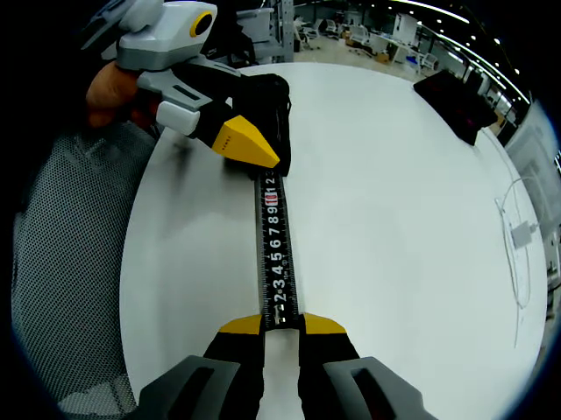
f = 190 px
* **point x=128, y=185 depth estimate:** 18.9 cm.
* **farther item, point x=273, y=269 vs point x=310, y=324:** Point x=273, y=269.
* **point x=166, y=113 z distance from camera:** 9.9 cm.
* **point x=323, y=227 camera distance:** 15.1 cm.
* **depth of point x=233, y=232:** 15.3 cm.
